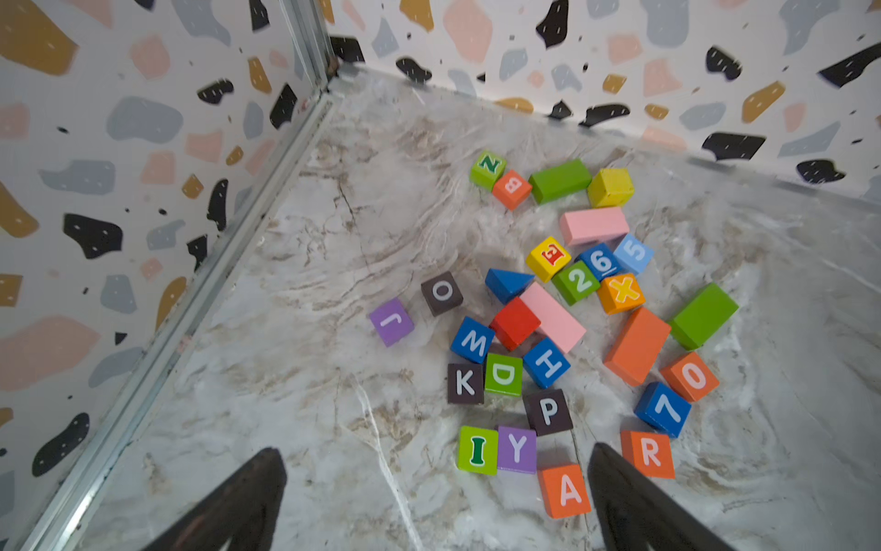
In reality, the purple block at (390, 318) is 2.9 cm wide.
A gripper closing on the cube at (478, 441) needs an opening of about 2.9 cm.
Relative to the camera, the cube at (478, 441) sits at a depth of 23.2 cm.
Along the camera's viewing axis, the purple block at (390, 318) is 26.9 cm out.
